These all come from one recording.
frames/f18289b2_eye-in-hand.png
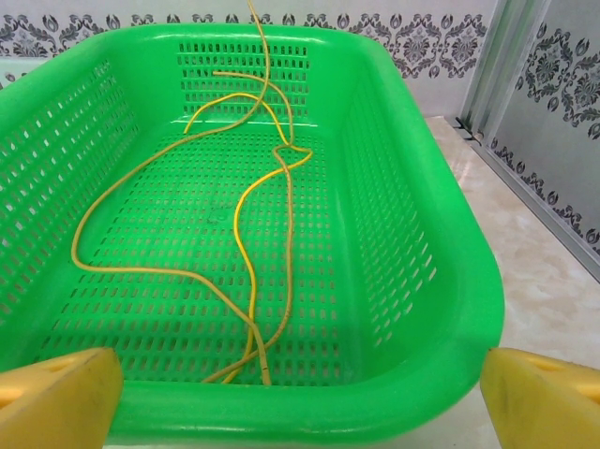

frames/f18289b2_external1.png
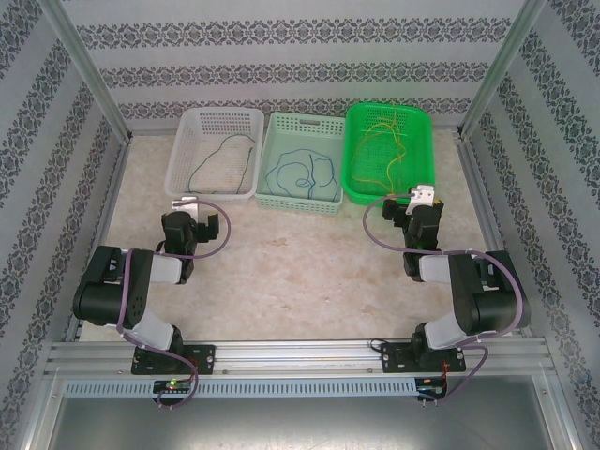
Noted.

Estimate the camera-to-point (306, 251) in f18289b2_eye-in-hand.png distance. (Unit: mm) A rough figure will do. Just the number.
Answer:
263
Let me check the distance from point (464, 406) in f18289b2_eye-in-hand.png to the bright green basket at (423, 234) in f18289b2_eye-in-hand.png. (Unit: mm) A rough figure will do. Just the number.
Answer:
98
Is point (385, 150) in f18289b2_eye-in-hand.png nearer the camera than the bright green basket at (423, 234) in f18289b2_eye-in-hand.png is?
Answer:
no
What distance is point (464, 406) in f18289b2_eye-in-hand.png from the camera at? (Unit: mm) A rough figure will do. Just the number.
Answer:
191
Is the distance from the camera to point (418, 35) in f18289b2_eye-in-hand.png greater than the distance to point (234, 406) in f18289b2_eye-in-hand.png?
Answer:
yes
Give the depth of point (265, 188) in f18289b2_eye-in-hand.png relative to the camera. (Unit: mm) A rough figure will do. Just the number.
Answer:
318
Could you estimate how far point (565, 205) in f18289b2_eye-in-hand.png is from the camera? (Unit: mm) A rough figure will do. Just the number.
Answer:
371
